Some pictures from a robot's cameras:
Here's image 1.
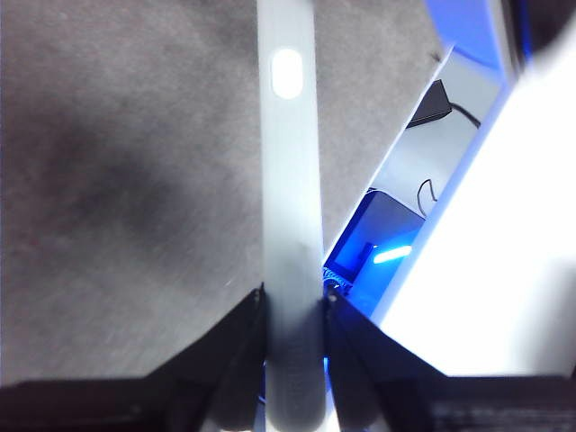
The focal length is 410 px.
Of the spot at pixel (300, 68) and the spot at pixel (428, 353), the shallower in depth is the spot at pixel (300, 68).
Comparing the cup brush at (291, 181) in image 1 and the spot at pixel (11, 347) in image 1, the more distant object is the spot at pixel (11, 347) in image 1.
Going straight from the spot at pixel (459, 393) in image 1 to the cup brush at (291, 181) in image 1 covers 0.074 m.
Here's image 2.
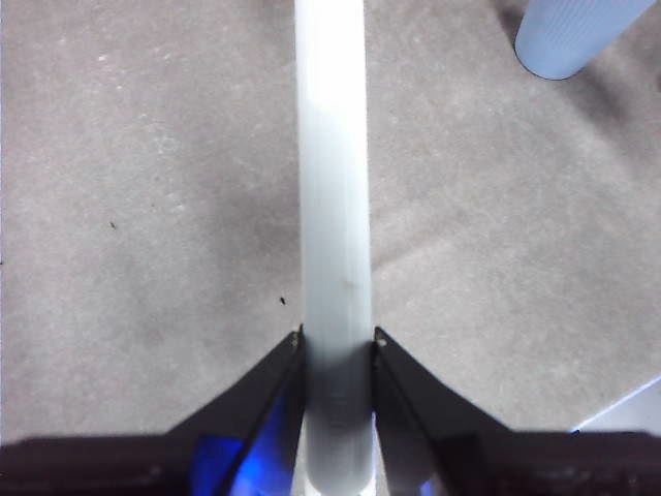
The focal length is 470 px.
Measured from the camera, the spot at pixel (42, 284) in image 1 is 0.230 m away.
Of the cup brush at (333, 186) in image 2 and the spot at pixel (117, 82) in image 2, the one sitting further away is the spot at pixel (117, 82) in image 2.
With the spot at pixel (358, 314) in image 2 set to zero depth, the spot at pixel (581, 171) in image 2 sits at 0.235 m.
